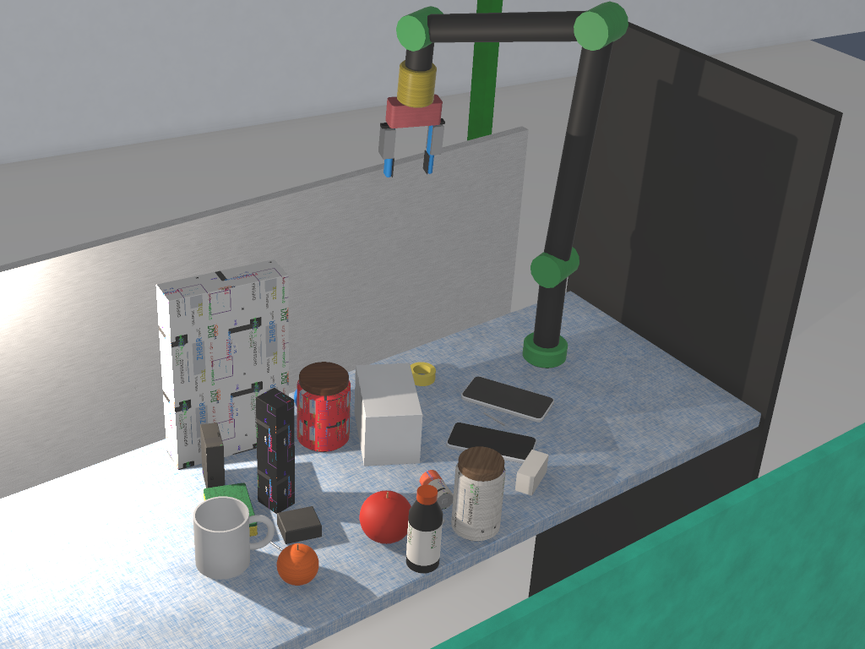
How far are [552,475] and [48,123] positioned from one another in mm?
3447

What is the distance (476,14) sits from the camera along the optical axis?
222.5 cm

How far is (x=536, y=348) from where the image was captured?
2.427 meters

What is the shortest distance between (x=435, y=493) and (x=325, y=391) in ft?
1.028

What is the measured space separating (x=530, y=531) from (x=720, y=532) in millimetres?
421

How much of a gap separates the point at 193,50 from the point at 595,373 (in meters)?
3.204

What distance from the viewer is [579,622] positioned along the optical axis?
1594 millimetres

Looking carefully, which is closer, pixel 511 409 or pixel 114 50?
pixel 511 409

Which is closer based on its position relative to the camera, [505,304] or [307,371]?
[307,371]

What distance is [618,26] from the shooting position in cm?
209.6

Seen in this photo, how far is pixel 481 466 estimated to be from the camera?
1.965 meters

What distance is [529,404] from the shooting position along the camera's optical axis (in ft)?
7.618

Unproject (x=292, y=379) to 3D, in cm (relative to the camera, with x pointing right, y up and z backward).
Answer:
(-27.3, -10.7, -258.7)

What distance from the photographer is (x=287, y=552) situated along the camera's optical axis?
1.899m

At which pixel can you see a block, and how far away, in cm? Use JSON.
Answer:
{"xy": [299, 525], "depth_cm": 199.2}

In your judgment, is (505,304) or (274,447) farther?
(505,304)

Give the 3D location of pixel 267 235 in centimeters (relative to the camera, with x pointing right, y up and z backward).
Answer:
(-29.7, 16.1, -238.4)

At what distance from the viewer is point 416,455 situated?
7.110ft
